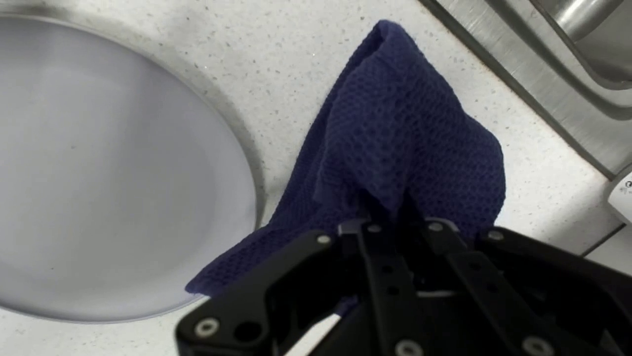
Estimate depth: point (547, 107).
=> 29.4 centimetres
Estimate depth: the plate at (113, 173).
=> 27.0 centimetres
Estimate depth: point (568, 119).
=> 30.3 centimetres
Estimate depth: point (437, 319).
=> 8.6 centimetres
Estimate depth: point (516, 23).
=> 25.4 centimetres
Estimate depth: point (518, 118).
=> 30.0 centimetres
